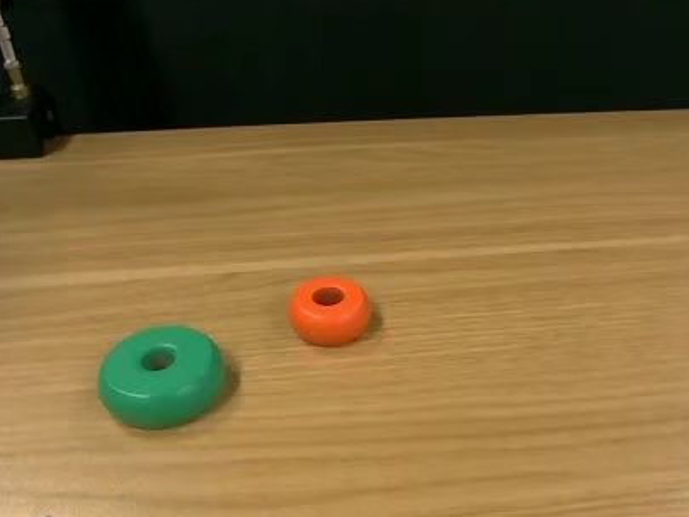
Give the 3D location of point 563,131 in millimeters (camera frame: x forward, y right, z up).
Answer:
(590, 196, 113)

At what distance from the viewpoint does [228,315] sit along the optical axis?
0.376m

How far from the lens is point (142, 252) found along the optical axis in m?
0.435

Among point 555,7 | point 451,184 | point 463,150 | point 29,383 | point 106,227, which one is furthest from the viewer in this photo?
point 555,7

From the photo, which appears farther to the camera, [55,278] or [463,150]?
[463,150]

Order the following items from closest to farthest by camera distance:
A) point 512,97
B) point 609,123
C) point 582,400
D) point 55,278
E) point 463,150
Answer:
point 582,400, point 55,278, point 463,150, point 609,123, point 512,97

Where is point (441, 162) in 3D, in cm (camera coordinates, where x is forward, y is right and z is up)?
(54.0, 7.9, 7.7)

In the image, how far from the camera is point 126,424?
307 millimetres

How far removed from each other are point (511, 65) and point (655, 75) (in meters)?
0.165

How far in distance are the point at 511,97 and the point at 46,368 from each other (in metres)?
0.568

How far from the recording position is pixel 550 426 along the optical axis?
11.64 inches

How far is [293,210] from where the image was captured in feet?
1.567

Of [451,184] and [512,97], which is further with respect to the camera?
[512,97]

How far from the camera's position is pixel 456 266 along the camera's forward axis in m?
0.411

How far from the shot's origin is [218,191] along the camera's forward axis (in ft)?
1.662

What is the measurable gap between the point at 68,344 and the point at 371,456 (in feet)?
0.591

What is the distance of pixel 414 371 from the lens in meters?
0.331

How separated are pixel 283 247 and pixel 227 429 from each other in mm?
158

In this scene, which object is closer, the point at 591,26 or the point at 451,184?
the point at 451,184

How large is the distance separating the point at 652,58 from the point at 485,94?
185 mm

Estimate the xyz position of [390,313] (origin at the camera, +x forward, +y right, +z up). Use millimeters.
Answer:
(371, 26, -32)

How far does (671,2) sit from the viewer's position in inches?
27.12

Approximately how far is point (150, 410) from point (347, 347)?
0.344ft
